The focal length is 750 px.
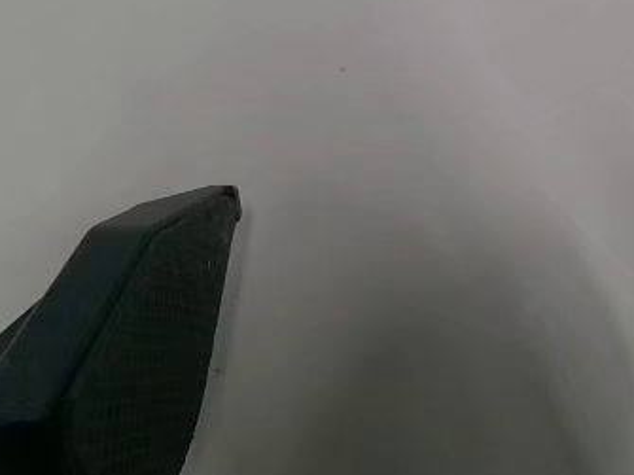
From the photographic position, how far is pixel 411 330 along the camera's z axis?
0.107 m

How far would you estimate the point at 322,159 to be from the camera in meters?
0.123

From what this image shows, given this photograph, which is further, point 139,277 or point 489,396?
point 489,396

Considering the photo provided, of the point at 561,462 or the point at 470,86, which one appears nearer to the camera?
the point at 561,462

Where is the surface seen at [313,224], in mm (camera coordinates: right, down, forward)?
(0, -2, 116)

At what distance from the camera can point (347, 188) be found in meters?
0.120

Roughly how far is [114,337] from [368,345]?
0.147 ft

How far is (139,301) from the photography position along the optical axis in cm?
7.3

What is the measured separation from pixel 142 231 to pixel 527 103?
8.0 centimetres

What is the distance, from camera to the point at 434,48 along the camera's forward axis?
0.139 m

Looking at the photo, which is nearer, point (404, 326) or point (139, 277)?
point (139, 277)

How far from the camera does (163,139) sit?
12.4cm

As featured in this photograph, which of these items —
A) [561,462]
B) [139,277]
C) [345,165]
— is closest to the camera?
[139,277]

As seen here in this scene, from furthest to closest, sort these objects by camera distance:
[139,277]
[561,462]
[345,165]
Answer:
[345,165] > [561,462] > [139,277]

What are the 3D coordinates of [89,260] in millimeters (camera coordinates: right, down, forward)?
(-21, 2, 75)

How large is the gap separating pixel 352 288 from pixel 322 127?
31mm

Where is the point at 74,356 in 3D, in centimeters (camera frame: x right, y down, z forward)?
(-1.9, 0.9, 6.5)

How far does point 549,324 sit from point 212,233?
0.166 feet

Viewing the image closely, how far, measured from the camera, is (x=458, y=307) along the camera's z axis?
0.109 metres

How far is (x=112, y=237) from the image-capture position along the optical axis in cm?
7.8

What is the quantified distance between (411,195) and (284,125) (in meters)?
0.025

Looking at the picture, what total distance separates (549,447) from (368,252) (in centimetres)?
3.7

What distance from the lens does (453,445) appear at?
3.87 inches
